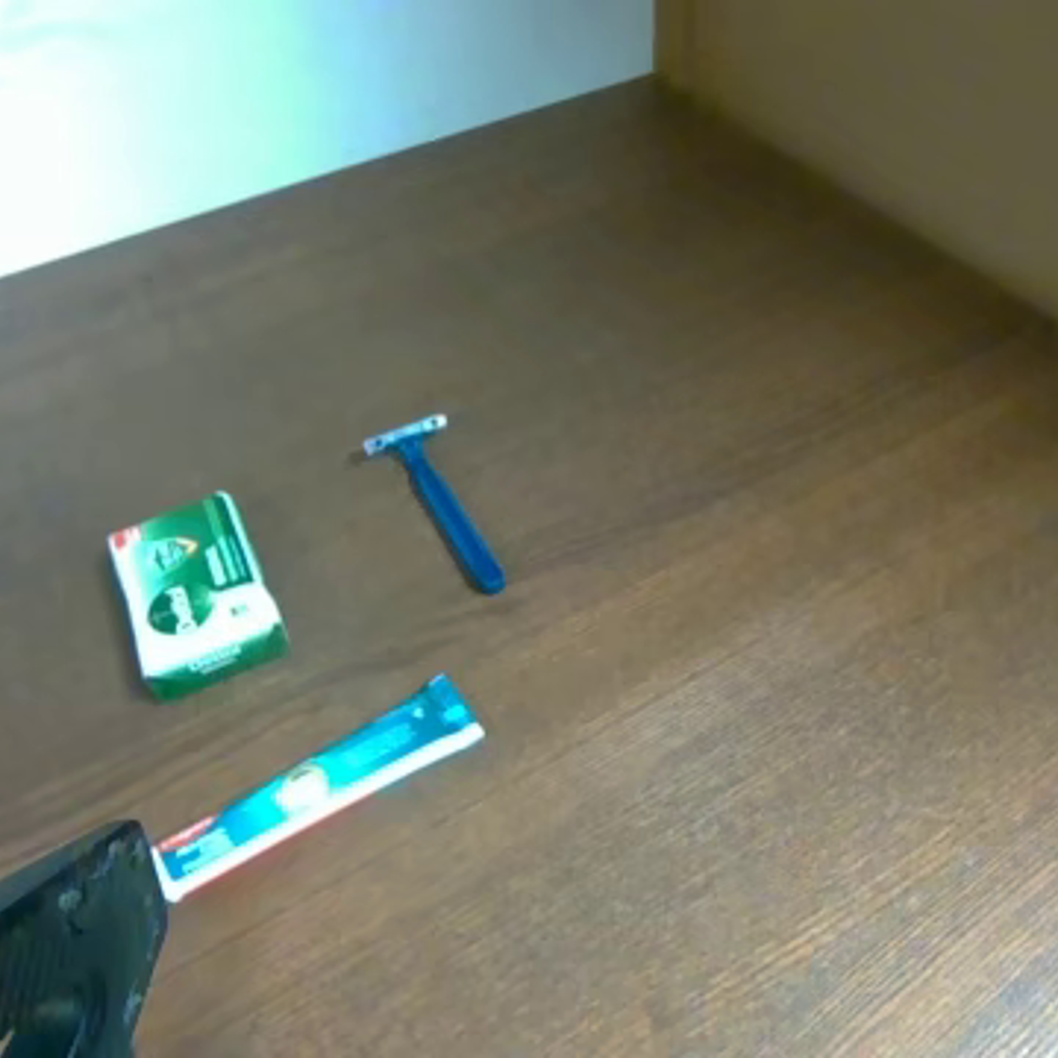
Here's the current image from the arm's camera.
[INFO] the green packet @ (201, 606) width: 5.7 centimetres
